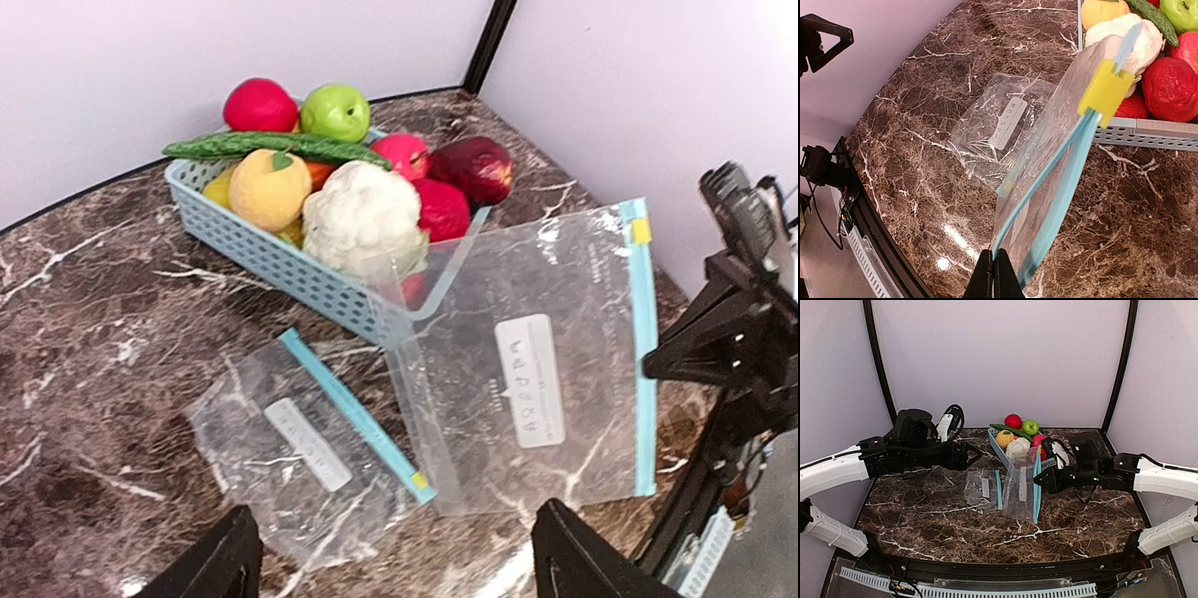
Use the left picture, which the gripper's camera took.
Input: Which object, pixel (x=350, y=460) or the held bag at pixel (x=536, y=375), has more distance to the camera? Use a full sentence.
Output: When pixel (x=350, y=460) and the held bag at pixel (x=536, y=375) are compared by camera distance, the farther is pixel (x=350, y=460).
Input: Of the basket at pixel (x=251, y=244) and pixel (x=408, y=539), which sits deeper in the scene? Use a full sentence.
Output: Between the basket at pixel (x=251, y=244) and pixel (x=408, y=539), the more distant from the lens is the basket at pixel (x=251, y=244).
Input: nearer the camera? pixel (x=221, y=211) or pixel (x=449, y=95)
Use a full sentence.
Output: Between pixel (x=221, y=211) and pixel (x=449, y=95), the one that comes first in depth is pixel (x=221, y=211).
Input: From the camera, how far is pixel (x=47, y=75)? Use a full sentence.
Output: In camera coordinates, pixel (x=47, y=75) has a depth of 31.7 cm.
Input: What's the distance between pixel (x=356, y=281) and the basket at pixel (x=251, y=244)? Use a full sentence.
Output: The straight-line distance between pixel (x=356, y=281) and the basket at pixel (x=251, y=244) is 11.2 cm.
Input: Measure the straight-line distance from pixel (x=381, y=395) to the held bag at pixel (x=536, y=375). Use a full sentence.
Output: Going straight from pixel (x=381, y=395) to the held bag at pixel (x=536, y=375) covers 17.3 cm.
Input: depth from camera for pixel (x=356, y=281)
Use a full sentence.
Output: Pixel (x=356, y=281) is at a depth of 35.2 cm.
